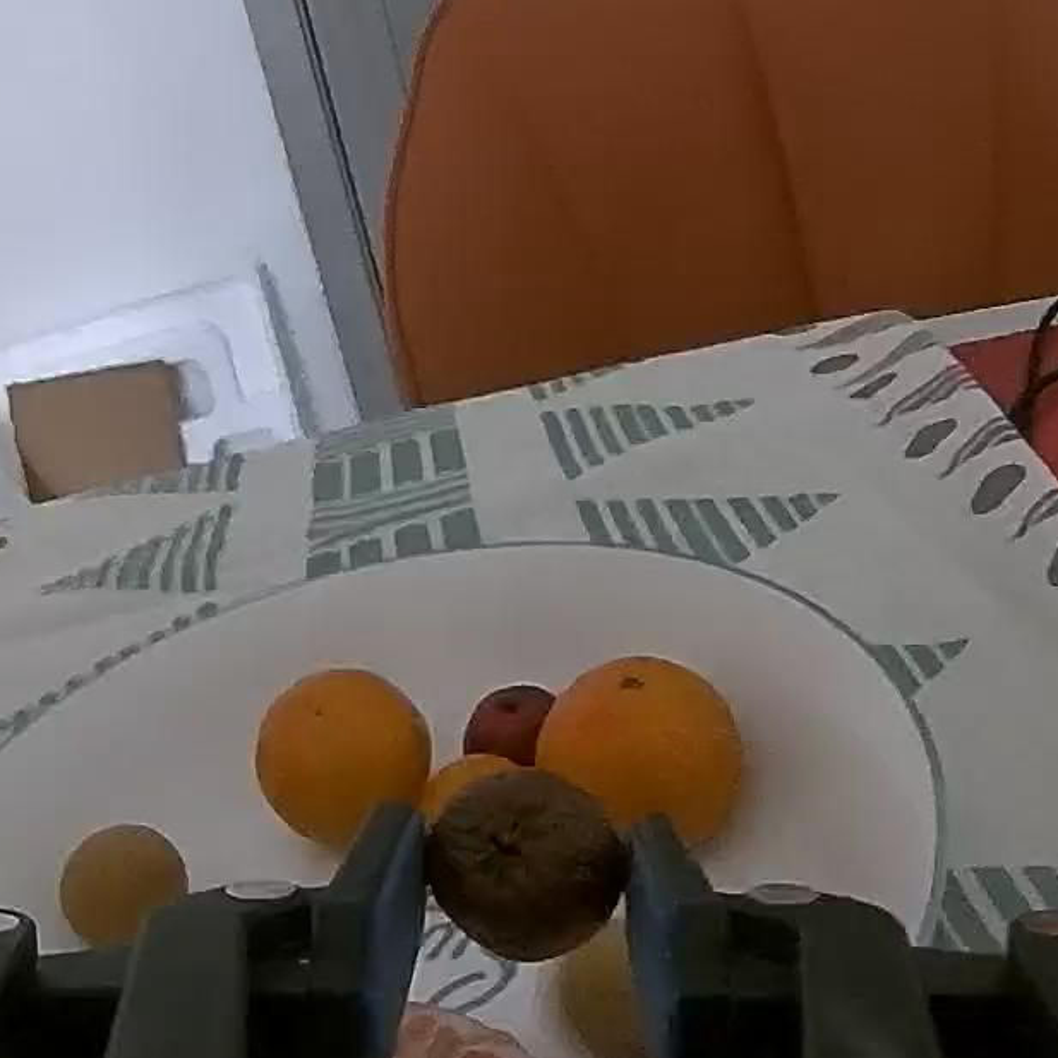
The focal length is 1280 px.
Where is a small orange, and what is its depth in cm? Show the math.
Location: (642, 731)
Endpoints: (571, 685), (732, 805)
Size in pixels = √((732 − 571)² + (805 − 685)²) = 201 px
Actual size ≈ 3.9 cm
Depth = focal length × actual size / size in pixels = 1280 × 3.9 / 201 = 24.8 cm
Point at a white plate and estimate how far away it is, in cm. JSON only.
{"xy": [841, 793], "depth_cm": 22.0}
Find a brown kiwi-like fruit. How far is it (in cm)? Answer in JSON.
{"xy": [127, 870], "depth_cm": 24.9}
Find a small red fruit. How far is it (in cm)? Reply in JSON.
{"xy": [508, 724], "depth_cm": 26.9}
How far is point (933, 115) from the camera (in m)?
0.70
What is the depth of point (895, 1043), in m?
0.07
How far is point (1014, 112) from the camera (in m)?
0.68
